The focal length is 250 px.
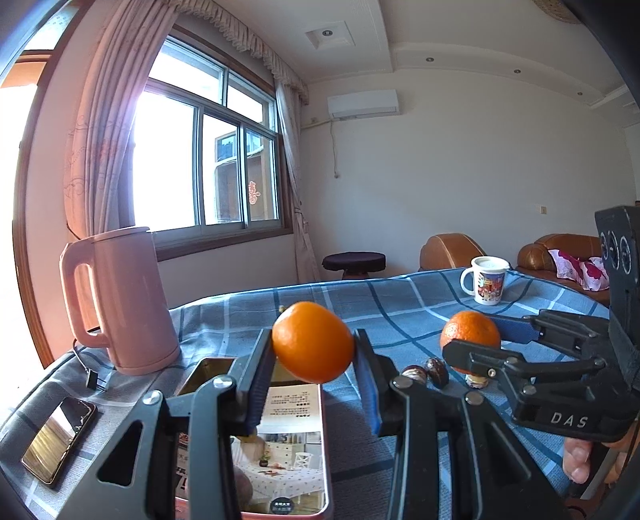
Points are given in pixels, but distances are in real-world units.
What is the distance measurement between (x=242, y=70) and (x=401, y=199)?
201.2cm

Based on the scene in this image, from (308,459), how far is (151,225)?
1.33 m

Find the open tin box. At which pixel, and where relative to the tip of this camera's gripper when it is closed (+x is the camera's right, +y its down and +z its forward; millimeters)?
[208, 366], offset (-134, 84, 148)

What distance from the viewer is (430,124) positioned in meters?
2.05

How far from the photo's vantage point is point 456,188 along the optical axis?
2.13 m

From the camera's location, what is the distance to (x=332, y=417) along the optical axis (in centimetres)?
22.9

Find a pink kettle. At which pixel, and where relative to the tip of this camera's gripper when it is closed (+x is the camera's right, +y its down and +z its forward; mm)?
(124,300), offset (-283, 5, 156)

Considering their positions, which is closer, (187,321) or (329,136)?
(187,321)

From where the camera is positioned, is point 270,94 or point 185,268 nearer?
point 185,268

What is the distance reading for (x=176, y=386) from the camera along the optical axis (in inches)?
10.81

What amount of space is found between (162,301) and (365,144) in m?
2.60

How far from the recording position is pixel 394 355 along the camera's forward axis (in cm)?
33.8

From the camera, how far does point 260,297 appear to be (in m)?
0.50

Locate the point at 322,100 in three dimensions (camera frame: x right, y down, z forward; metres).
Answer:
(0.109, -2.041, 2.359)

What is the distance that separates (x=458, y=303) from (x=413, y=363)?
27.9 centimetres

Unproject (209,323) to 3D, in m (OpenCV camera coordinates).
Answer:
(-0.203, 0.097, 0.441)

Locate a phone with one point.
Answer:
(60, 436)

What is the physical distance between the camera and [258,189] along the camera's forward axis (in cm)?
216.7

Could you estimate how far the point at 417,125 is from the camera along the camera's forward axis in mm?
2102

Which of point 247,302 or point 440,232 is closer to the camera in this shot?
point 247,302
